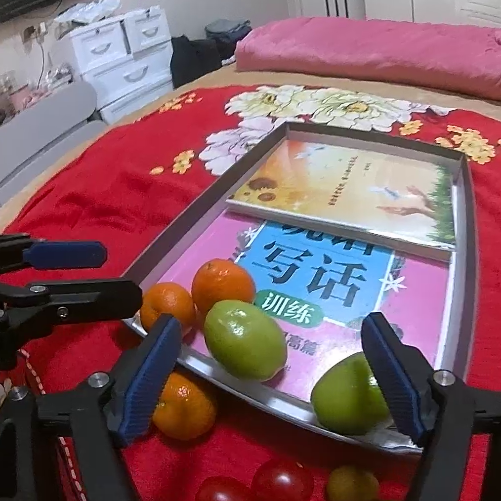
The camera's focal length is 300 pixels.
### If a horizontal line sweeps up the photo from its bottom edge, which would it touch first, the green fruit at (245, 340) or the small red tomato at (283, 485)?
The small red tomato.

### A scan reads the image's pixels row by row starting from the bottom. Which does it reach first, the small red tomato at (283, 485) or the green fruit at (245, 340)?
The small red tomato.

